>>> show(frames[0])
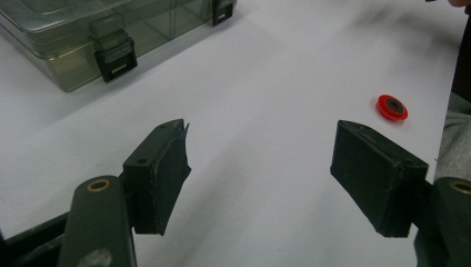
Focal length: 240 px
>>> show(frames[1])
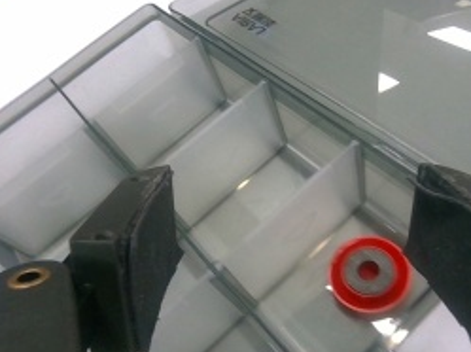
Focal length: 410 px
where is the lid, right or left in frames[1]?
right
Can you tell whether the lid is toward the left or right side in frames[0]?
left
